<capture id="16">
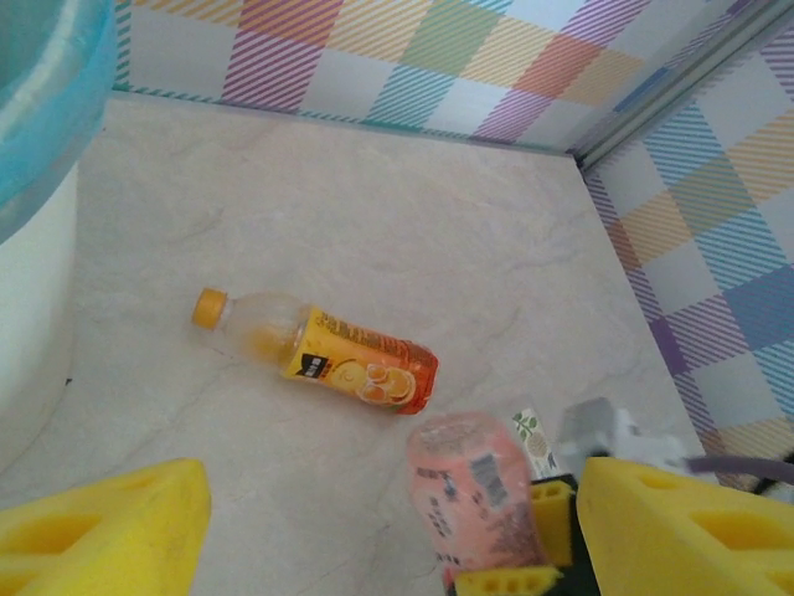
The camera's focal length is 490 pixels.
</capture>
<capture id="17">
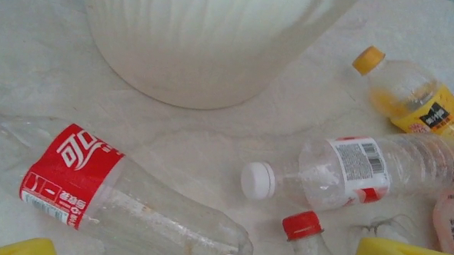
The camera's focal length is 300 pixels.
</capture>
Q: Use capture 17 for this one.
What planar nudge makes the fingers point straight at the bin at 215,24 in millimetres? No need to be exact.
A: right by 7 millimeters / up by 56 millimeters
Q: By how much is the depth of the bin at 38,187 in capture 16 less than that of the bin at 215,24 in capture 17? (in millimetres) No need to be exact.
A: 68 millimeters
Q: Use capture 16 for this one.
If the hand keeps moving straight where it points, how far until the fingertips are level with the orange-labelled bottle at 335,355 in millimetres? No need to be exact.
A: 256 millimeters
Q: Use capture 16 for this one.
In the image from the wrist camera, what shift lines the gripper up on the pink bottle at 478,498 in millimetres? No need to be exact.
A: right by 47 millimeters / down by 137 millimeters
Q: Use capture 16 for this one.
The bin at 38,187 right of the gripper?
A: no
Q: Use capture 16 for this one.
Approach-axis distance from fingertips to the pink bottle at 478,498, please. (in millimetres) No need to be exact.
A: 119 millimeters
